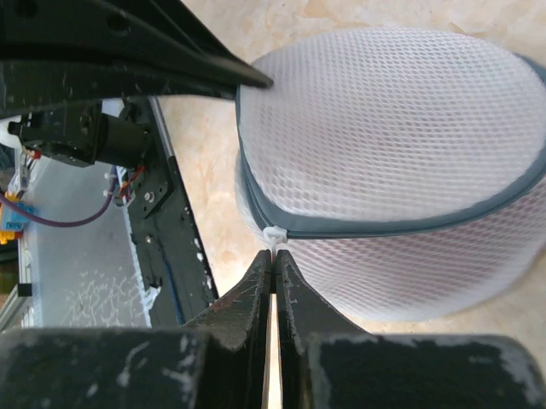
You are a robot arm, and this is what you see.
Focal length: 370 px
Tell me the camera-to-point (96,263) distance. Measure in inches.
The estimated depth of point (96,263) from the camera is 22.5 in.

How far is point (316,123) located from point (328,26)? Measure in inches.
Taking depth into account, point (316,123) and point (328,26) are 7.9 in apart.

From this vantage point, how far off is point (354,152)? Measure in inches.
Point (354,152) sits 6.3 in from the camera.

